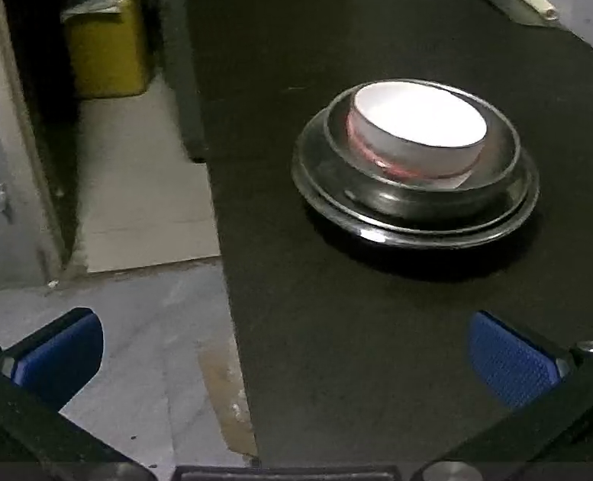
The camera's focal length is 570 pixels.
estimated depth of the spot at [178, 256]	1332 millimetres.
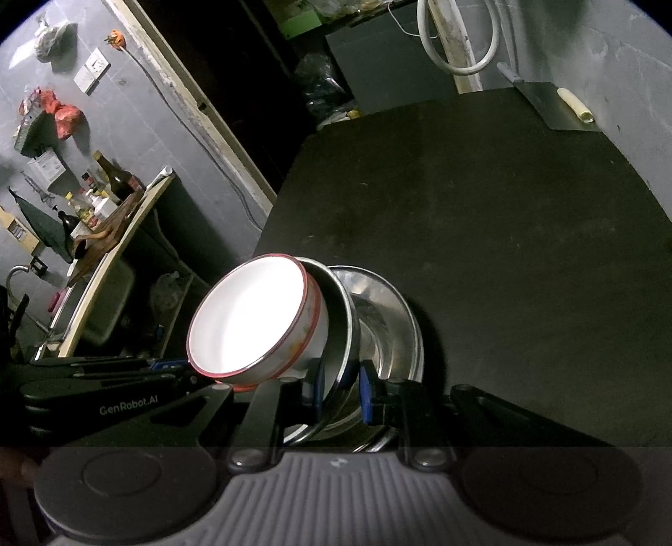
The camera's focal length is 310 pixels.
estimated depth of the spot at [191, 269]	1146 millimetres.
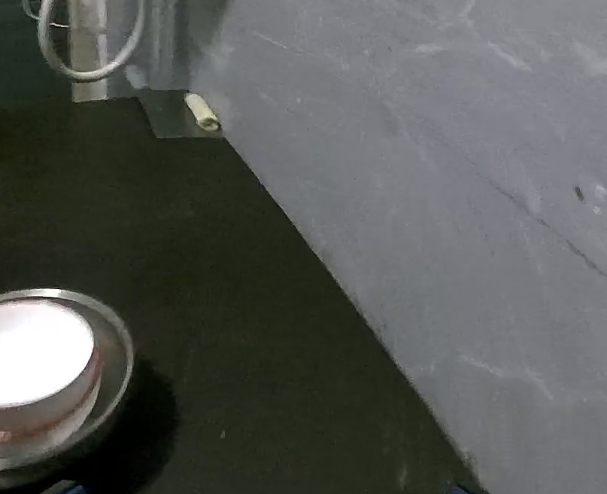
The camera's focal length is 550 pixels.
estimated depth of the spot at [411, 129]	320 millimetres.
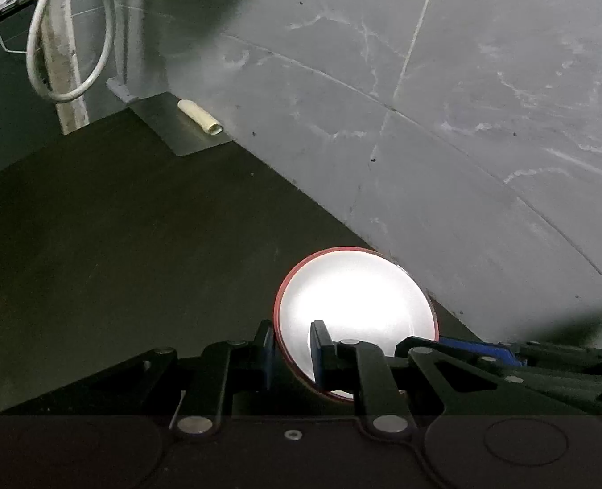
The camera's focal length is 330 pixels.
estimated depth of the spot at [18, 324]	208 millimetres.
